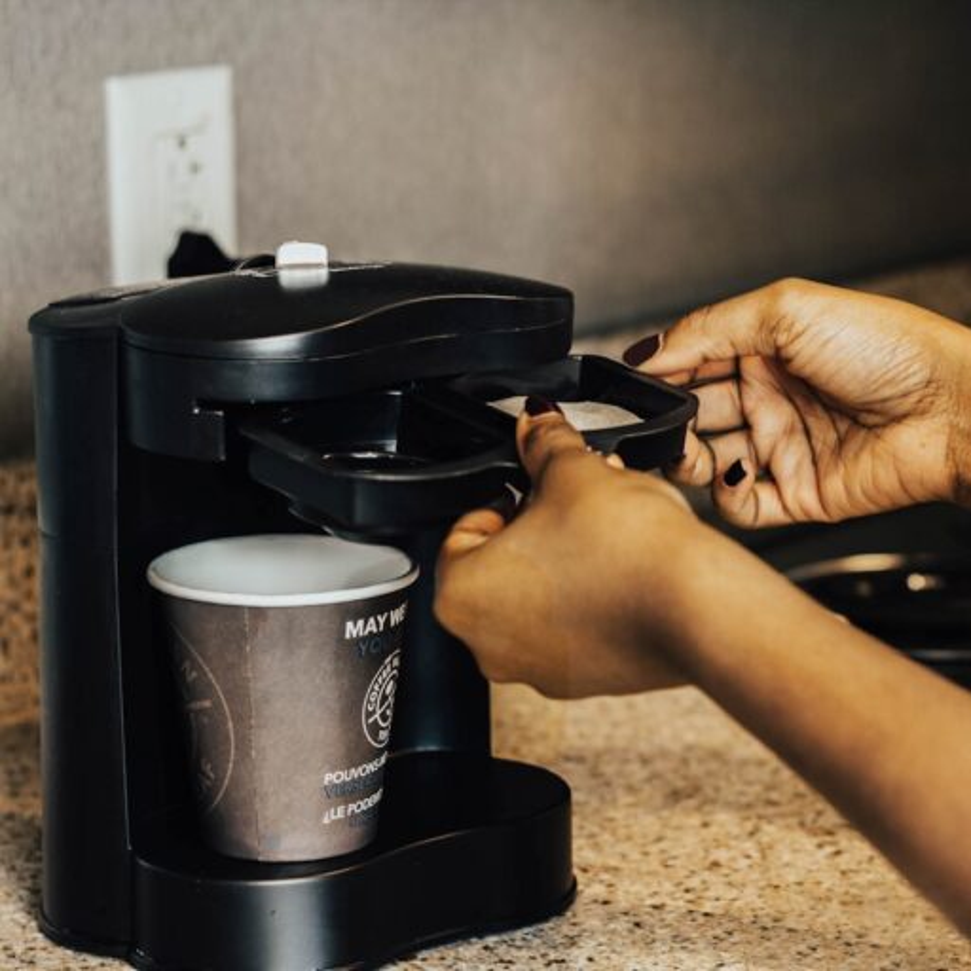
What size is the white outlet cover plate along its longest edge?
Around 9.5 centimeters, longest side.

Let's figure out how wide the paper coffee cup is.
7.7 centimeters or so.

Can you estimate how long the paper coffee cup is?
I'd guess 11.5 centimeters.

How far does the white outlet cover plate lie from the point of view of this shot?
It's about 137.0 centimeters away.

